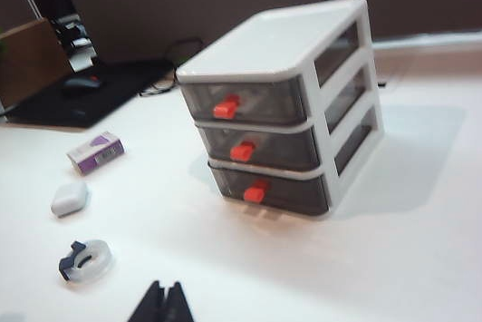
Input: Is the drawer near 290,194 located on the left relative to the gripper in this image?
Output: no
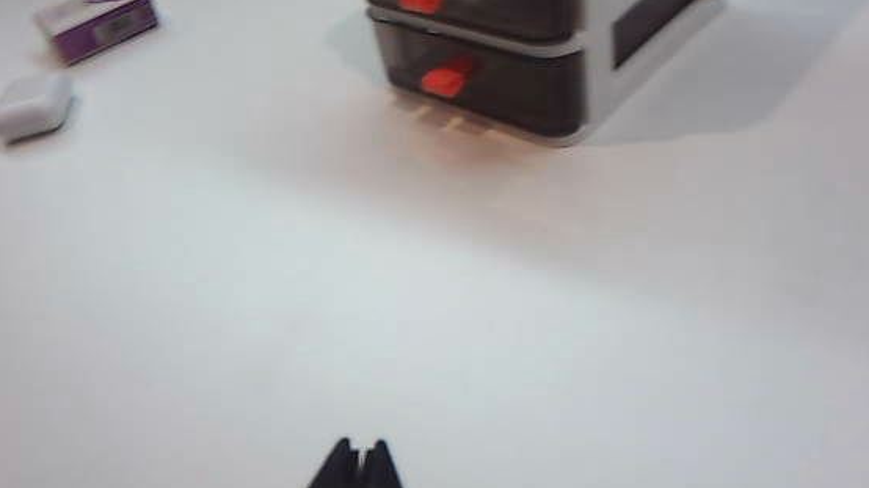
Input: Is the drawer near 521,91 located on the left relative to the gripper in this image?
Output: no
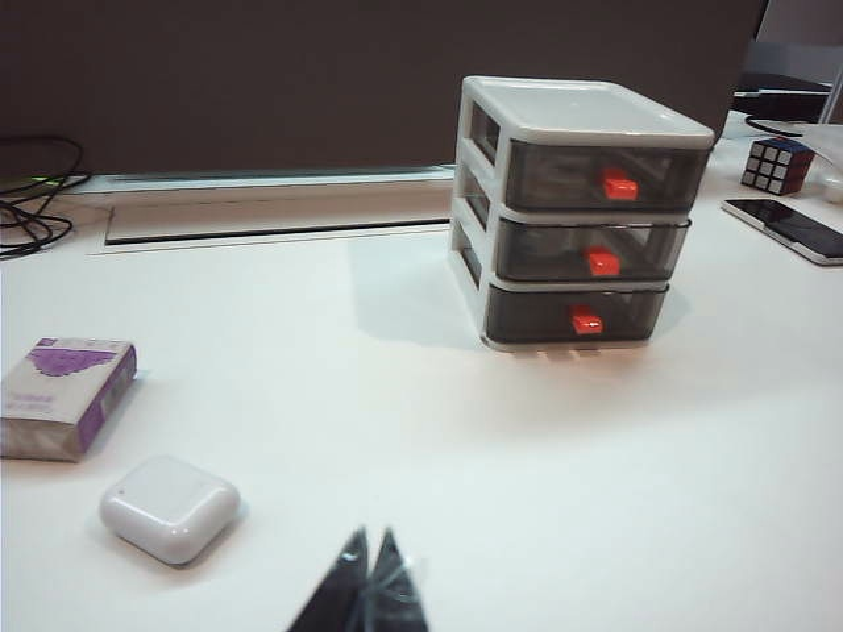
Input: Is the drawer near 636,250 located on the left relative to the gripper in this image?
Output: no
